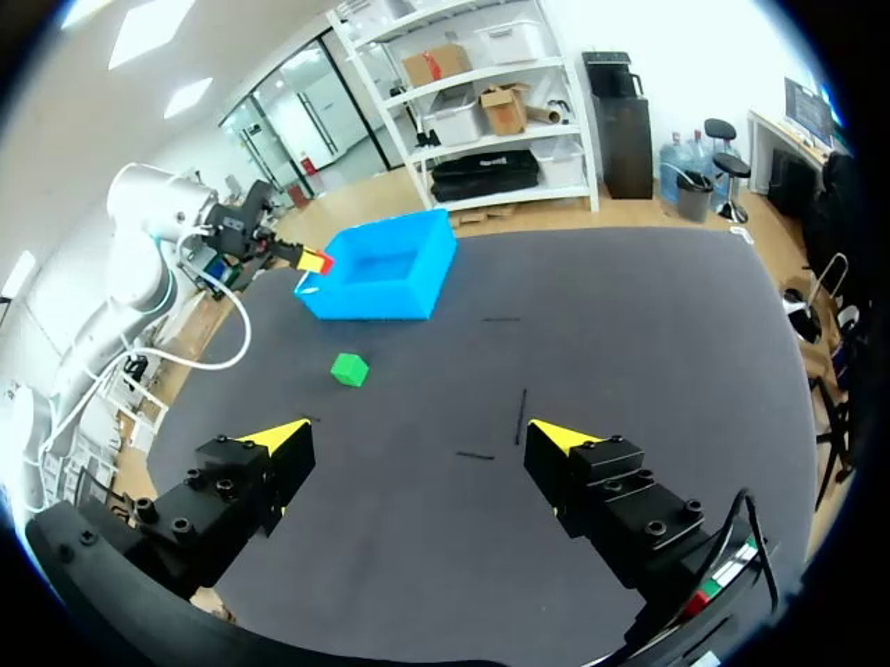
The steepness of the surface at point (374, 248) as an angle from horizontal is 84°.
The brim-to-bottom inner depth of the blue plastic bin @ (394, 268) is 7.1 cm.
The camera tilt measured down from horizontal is 47°.
